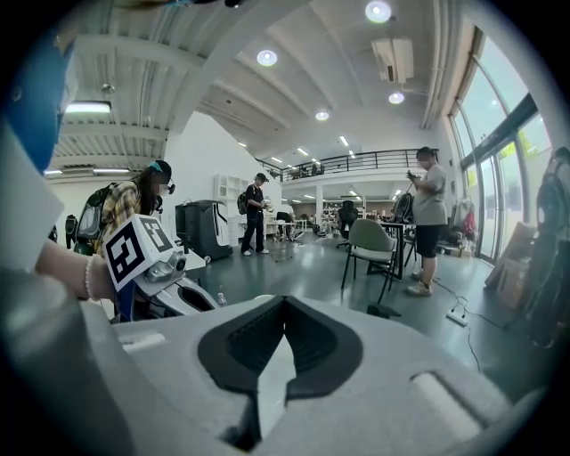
Which of the surface at (354, 127) and the surface at (337, 250) is the camera farther from?
The surface at (354, 127)
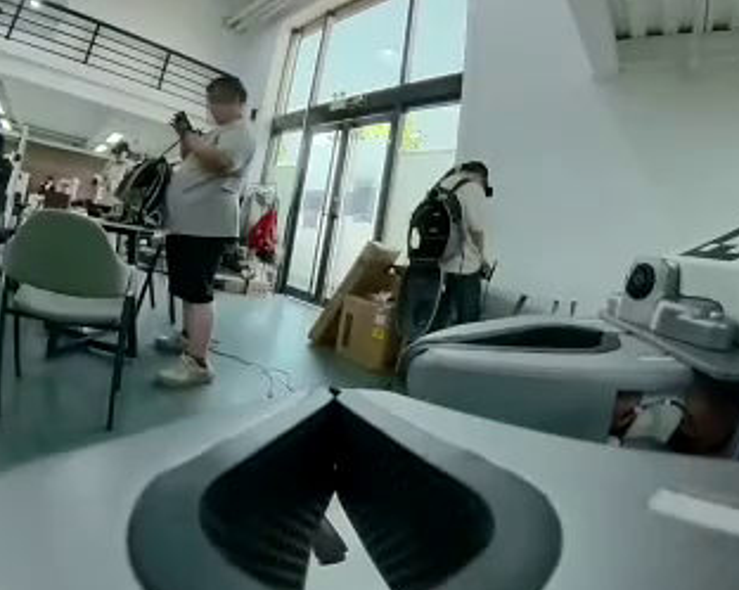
Which of the surface at (301, 169) and the surface at (368, 171) is the camera farther from?
The surface at (301, 169)
